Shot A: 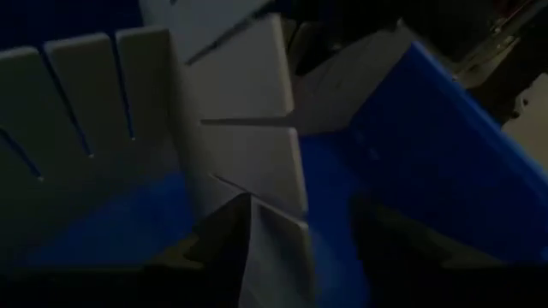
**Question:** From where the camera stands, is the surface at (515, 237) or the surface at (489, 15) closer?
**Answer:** The surface at (489, 15)

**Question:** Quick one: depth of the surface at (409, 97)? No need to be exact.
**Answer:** About 14 inches

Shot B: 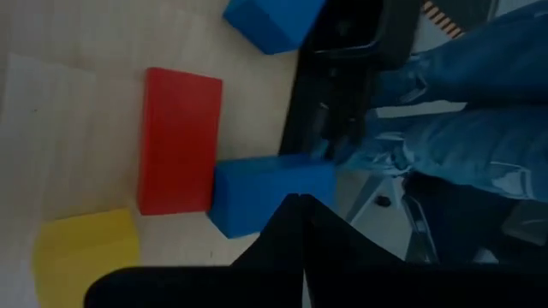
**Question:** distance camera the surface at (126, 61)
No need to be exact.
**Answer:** About 5 inches

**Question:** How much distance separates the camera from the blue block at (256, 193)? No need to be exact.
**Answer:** About 5 inches

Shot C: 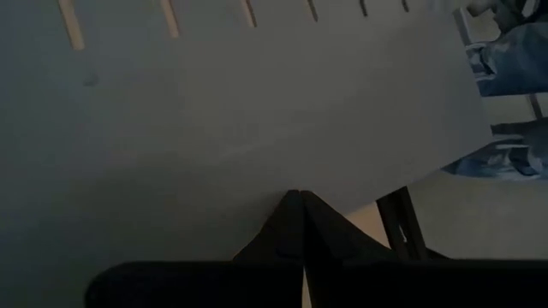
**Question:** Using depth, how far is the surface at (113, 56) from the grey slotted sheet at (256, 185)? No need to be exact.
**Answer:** About 3 inches

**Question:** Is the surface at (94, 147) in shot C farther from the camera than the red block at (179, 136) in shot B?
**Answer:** No

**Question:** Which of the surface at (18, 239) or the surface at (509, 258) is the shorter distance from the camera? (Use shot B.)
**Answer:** The surface at (18, 239)

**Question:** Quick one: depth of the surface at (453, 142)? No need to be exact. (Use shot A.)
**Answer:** About 13 inches

